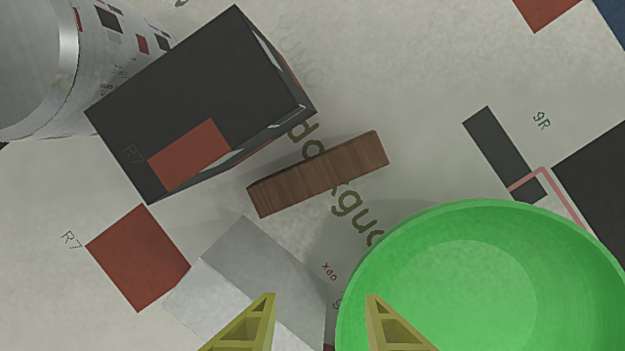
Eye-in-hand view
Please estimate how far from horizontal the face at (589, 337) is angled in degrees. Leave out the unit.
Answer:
48
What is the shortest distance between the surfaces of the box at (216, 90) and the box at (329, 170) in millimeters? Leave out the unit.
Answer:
15
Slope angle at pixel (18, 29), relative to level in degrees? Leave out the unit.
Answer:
0
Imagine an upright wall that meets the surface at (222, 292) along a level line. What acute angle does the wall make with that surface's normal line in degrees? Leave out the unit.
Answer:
0
